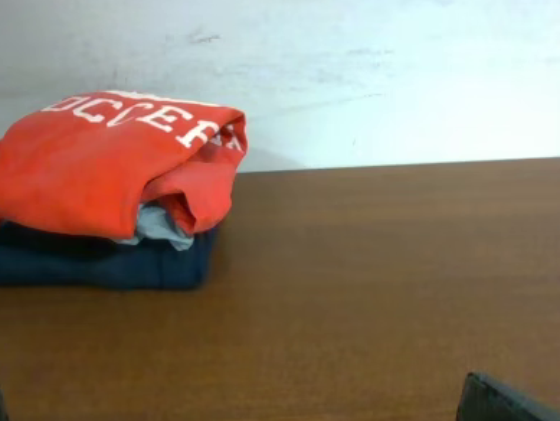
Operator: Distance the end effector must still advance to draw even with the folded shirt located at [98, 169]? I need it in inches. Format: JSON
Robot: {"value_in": 10.8}
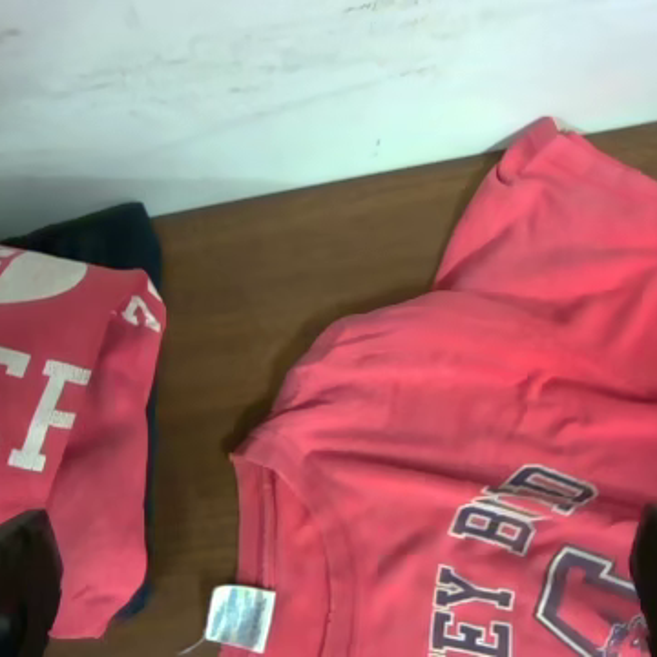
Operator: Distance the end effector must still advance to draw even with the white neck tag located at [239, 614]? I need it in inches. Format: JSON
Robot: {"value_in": 6.5}
